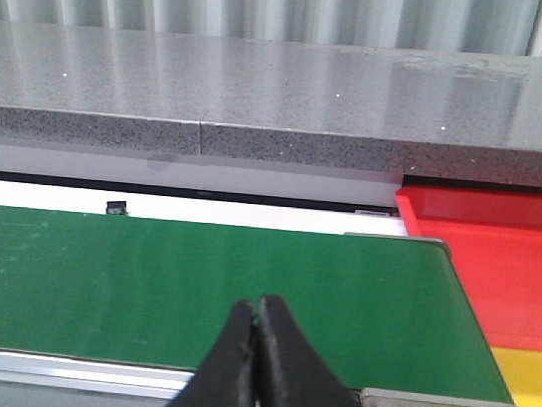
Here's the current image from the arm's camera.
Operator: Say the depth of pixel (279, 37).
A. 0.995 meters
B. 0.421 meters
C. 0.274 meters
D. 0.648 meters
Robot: A
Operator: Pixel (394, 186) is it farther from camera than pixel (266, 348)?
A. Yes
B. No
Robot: A
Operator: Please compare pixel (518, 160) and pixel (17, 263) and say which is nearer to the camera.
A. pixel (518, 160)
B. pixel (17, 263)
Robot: B
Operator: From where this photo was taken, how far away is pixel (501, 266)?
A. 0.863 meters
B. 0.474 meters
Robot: B
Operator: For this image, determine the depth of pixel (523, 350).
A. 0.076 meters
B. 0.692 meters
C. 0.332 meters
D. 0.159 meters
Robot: C
